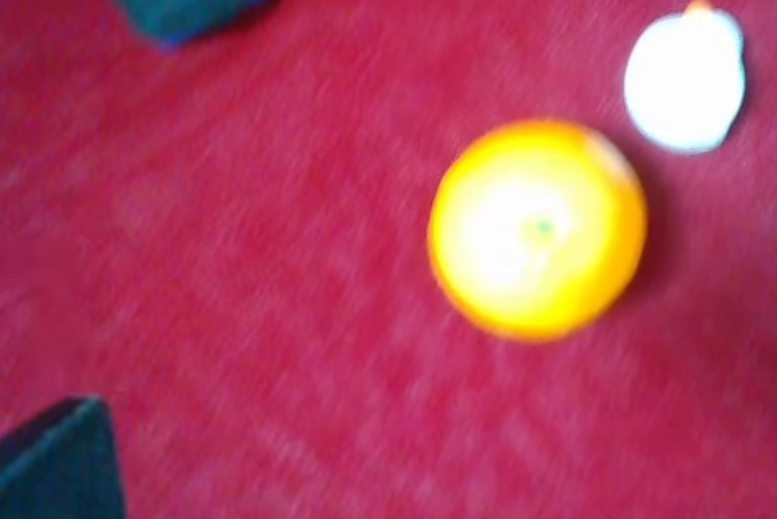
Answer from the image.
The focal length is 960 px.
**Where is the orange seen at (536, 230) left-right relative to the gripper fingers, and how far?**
1.1 cm to the right, approximately.

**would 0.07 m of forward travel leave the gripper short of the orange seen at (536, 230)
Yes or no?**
yes

